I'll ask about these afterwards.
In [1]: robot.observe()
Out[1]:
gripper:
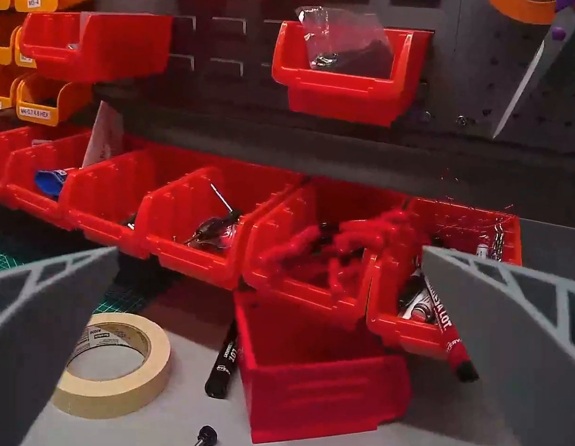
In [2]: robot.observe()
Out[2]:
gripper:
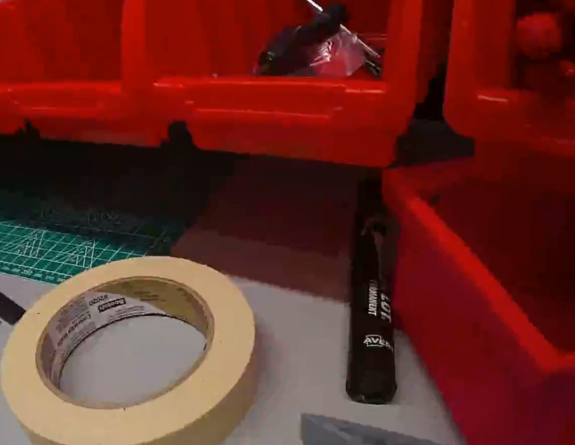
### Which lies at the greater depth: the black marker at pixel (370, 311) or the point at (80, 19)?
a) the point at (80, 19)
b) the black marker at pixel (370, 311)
a

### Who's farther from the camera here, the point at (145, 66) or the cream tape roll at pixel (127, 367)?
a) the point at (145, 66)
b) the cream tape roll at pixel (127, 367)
b

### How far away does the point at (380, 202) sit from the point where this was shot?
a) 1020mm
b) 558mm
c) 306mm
c

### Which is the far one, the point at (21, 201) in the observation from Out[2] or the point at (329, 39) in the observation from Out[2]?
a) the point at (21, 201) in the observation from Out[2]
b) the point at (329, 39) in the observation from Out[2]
a

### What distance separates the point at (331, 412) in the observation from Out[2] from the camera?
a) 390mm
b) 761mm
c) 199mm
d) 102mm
c

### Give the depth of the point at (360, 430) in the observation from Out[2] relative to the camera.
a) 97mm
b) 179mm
a

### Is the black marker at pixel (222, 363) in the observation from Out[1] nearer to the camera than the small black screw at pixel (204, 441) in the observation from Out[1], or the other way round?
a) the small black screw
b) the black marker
a

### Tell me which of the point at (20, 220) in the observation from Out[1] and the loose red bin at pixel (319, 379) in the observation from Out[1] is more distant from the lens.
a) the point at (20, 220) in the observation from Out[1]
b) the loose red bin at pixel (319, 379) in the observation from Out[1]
a

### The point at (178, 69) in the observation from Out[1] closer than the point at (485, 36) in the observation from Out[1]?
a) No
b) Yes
a

